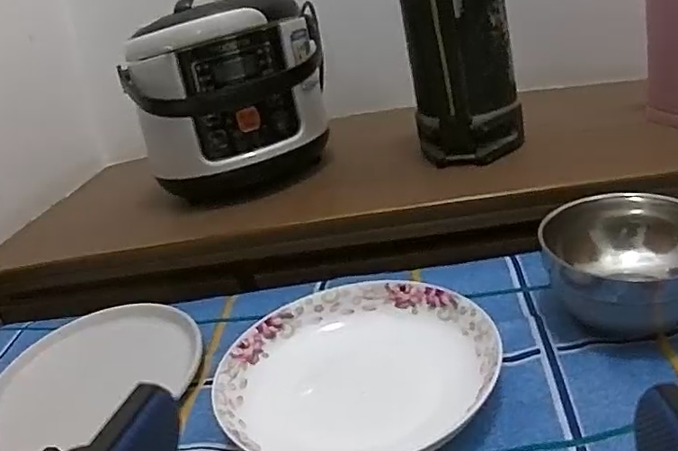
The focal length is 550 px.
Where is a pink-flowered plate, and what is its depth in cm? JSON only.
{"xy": [358, 378], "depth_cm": 33.7}
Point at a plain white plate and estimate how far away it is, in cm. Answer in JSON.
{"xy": [73, 378], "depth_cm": 37.3}
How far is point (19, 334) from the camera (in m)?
0.444
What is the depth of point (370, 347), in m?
0.360
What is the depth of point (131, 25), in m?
0.768
